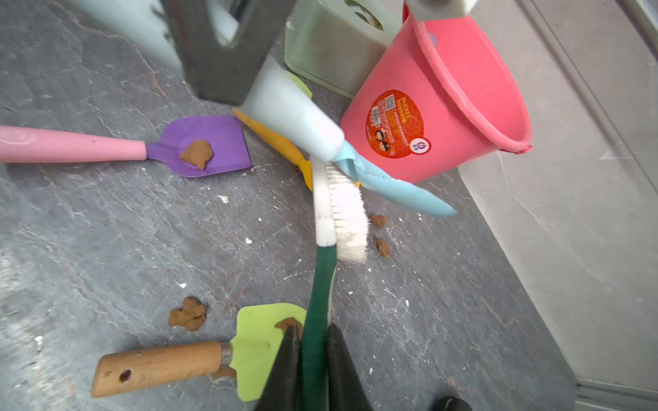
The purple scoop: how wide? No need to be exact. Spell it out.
Six centimetres
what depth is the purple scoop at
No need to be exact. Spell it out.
Twenty-seven centimetres
